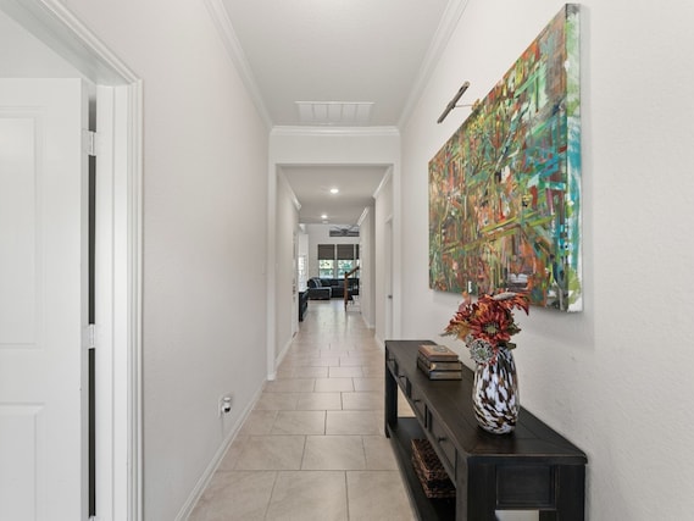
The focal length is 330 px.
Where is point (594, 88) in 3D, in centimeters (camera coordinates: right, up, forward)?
(72, 50, 98)

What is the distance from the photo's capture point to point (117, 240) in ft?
4.12

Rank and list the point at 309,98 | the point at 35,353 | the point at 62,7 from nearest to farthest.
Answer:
1. the point at 62,7
2. the point at 35,353
3. the point at 309,98

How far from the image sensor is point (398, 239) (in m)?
3.82

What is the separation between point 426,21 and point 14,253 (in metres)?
2.60

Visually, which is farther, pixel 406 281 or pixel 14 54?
pixel 406 281

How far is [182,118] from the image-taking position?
169cm

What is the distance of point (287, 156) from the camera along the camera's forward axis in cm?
384

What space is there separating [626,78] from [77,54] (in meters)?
1.65

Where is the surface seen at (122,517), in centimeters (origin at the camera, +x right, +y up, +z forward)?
(-87, -99, 126)

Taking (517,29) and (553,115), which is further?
(517,29)

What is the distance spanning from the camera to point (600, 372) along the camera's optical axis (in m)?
0.96

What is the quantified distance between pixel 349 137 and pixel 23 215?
3.23 m

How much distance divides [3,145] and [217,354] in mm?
1513

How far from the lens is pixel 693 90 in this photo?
2.35 ft

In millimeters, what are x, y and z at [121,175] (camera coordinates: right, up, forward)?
(-876, 331, 1258)

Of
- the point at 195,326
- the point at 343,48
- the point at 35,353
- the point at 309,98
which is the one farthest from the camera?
the point at 309,98

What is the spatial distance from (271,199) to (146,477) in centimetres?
292

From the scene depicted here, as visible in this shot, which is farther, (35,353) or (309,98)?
(309,98)

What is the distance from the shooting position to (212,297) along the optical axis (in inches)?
83.2

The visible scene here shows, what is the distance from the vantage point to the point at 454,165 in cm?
199

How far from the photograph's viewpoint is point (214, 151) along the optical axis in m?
2.13

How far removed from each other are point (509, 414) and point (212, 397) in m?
1.77
